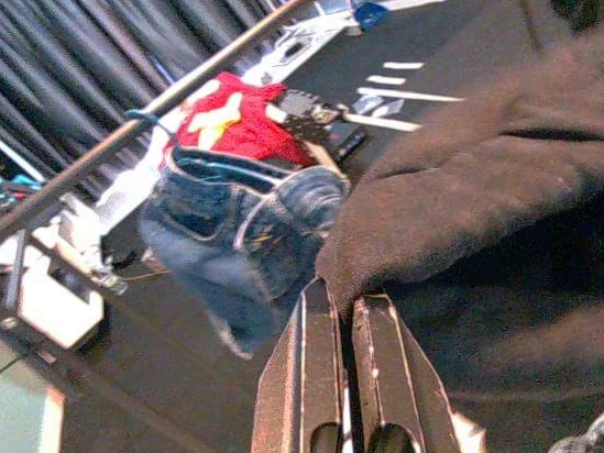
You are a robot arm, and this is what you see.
How far is pixel (371, 339) from where the picture was taken?
a) 14.5 centimeters
b) 2.5 centimeters
c) 4.5 centimeters
d) 8.0 centimeters
d

Work out whether pixel (220, 252) or pixel (446, 426) is the more distant one.
a) pixel (446, 426)
b) pixel (220, 252)
b

Is pixel (321, 377) located more distant from the camera compared to pixel (274, 195)?
a) No
b) Yes
a

